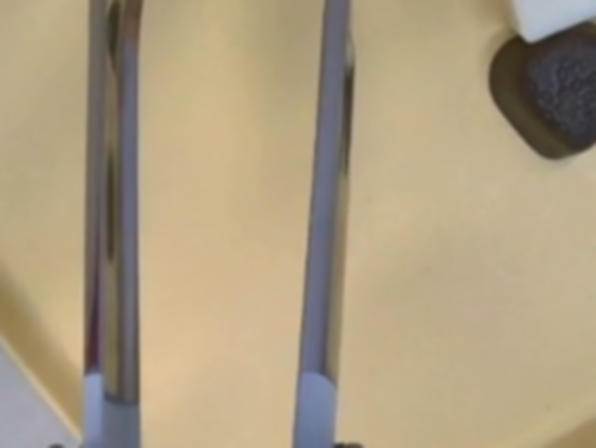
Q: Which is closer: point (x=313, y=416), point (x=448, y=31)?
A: point (x=313, y=416)
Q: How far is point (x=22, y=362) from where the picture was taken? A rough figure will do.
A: 0.23 meters
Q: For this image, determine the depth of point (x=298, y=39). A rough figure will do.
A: 0.23 meters
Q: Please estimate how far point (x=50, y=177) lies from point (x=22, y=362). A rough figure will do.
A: 0.05 meters
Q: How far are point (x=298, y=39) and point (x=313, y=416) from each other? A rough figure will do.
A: 0.12 meters
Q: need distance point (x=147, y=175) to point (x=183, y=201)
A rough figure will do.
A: 0.01 meters
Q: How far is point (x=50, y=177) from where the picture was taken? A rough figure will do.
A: 0.23 meters
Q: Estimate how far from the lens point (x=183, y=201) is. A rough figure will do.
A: 0.24 meters
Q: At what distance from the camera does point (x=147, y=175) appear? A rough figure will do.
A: 0.23 meters
